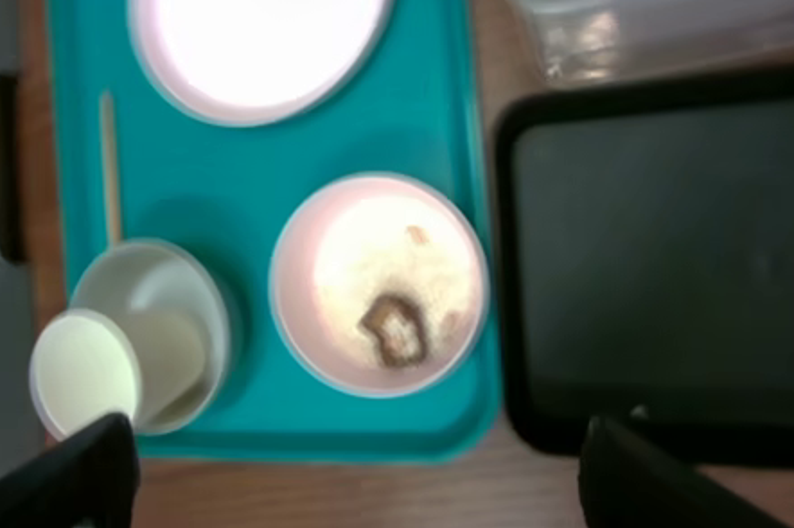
Horizontally, the black tray at (717, 198) falls on this side of the gripper in the photo: right
Horizontally in the image, the white bowl at (370, 207) is, relative to the black tray at (717, 198), to the left.
